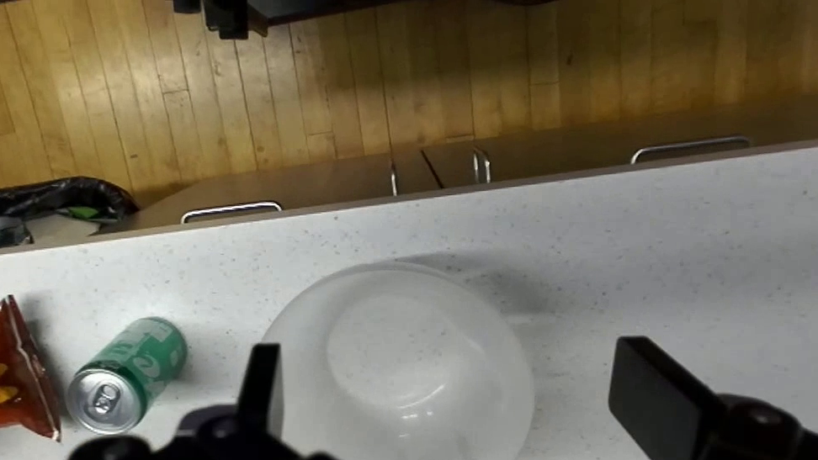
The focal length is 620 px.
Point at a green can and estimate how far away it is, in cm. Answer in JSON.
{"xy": [119, 383], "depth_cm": 43.1}
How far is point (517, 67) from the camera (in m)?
1.177
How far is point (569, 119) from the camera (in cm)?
119.9
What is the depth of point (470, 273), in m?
0.481
